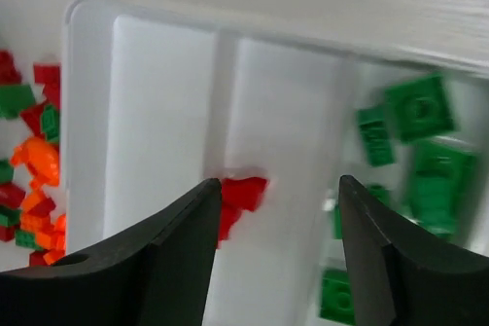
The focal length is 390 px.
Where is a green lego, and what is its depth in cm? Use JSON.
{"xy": [418, 103], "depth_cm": 20.1}
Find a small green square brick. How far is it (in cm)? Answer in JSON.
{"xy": [1, 215], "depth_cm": 33.4}
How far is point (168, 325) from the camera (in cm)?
8.2
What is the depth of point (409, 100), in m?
0.20
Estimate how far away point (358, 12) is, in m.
0.23
